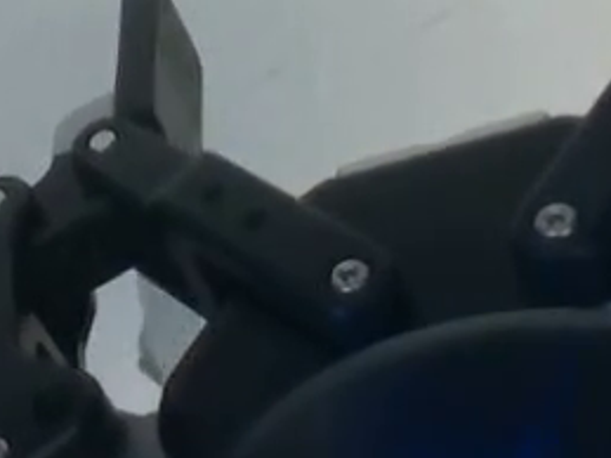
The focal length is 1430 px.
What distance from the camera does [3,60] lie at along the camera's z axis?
60.1cm

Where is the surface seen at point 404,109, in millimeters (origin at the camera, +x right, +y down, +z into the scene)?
(44, -53, 633)

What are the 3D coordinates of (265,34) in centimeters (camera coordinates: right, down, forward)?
(-1.7, -8.2, 59.9)

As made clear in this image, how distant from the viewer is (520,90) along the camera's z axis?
2.066 ft

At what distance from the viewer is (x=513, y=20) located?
603 millimetres

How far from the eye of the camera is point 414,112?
63.4 centimetres

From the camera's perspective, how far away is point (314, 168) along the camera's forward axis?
0.653m

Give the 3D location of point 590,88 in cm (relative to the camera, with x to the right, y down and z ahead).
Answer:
(12.4, -6.1, 63.0)

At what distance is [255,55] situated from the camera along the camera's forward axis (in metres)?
0.607

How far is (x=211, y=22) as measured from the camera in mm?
594

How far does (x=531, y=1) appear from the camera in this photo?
59.6cm

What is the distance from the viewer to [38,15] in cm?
58.5
